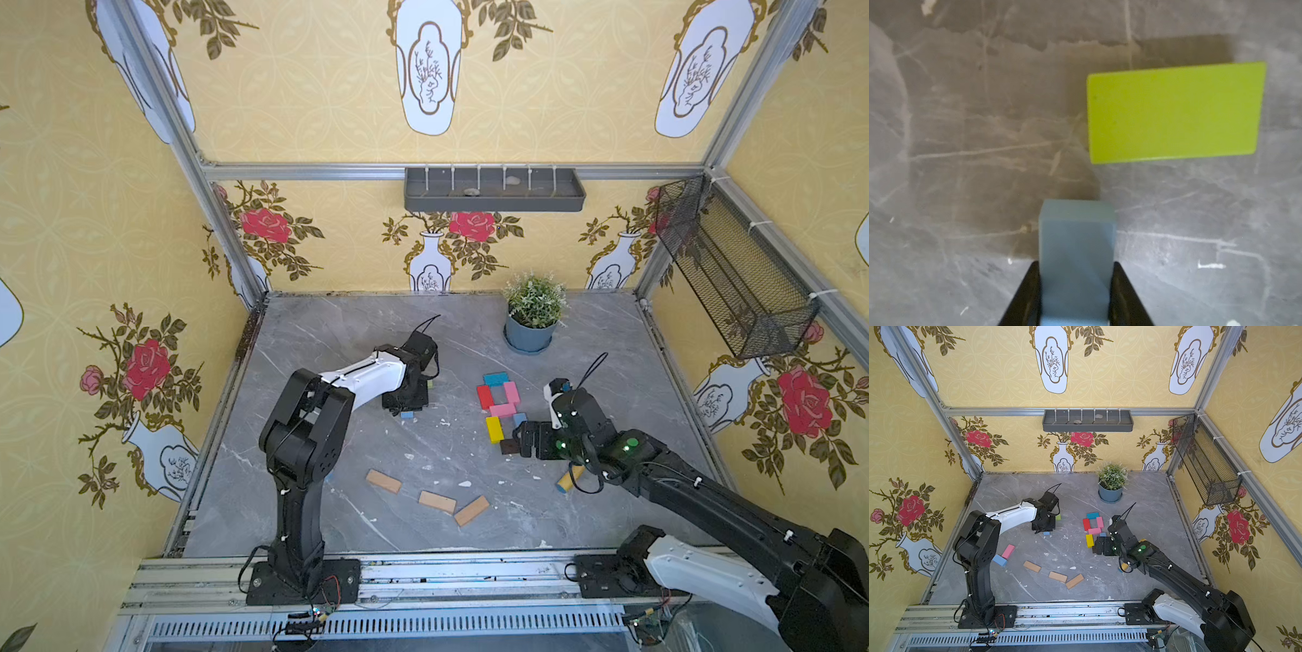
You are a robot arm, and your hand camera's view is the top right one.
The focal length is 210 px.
Can you tell how far the lime green block at (1175,112) is from the camera?
76 millimeters
i need the depth for point (1154,158)
80 millimeters
Distance, the lime green block at (1175,112) to point (1084,285)?
69 millimeters
